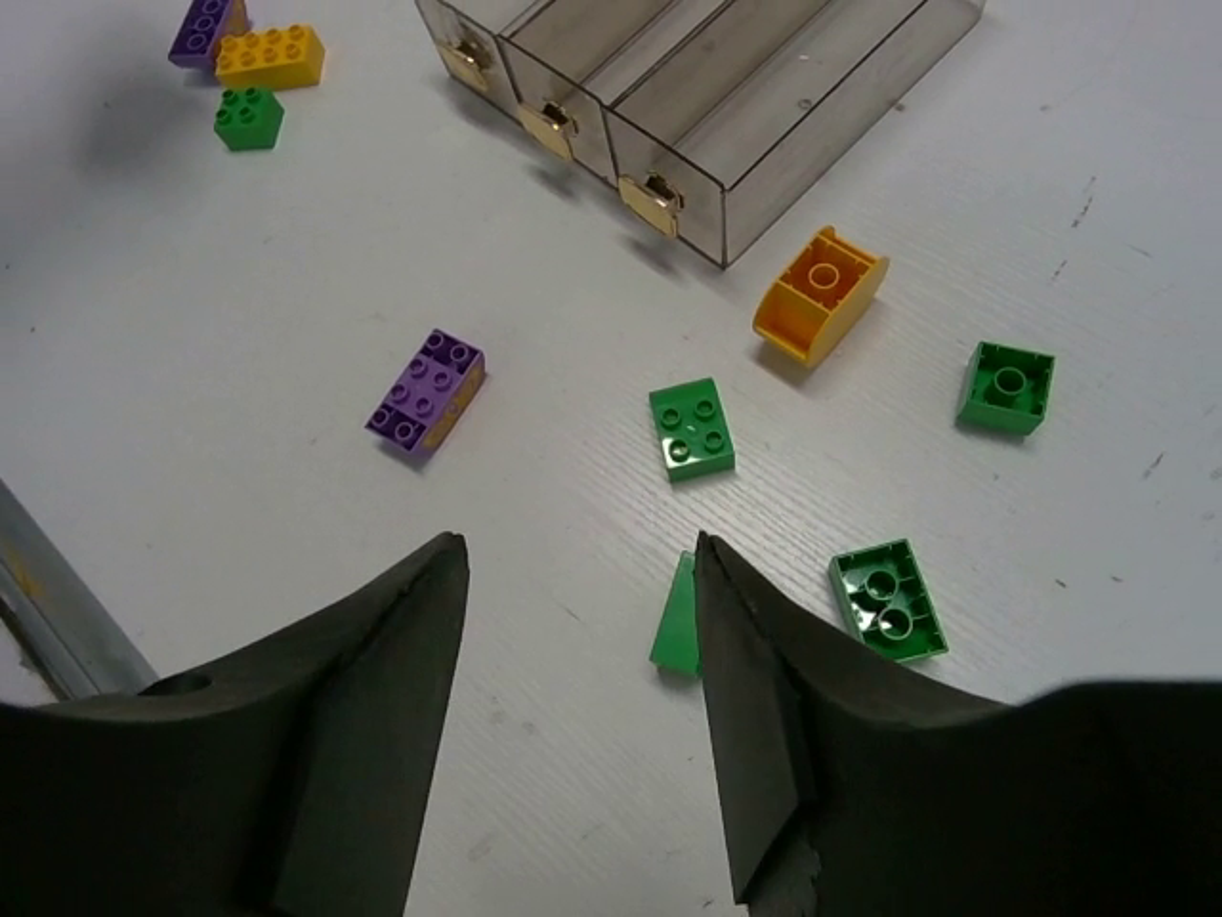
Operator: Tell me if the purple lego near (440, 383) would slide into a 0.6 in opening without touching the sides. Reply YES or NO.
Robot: NO.
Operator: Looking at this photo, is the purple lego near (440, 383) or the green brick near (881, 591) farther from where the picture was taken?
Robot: purple lego
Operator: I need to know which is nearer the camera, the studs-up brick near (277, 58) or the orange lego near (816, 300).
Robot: orange lego
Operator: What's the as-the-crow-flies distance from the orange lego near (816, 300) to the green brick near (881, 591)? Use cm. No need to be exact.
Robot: 13
